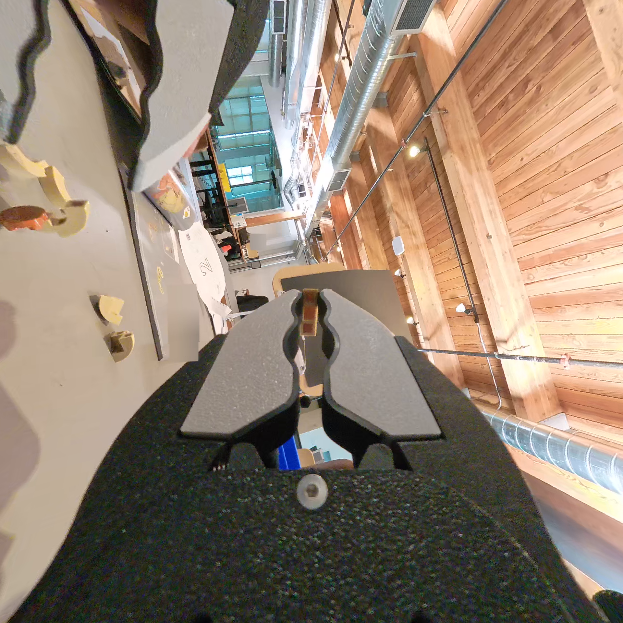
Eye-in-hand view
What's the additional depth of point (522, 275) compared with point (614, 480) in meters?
about 1.08 meters
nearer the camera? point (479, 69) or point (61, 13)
point (61, 13)
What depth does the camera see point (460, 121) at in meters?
about 2.64 meters
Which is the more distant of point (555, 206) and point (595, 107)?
point (555, 206)
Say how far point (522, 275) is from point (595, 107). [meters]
about 1.32 meters
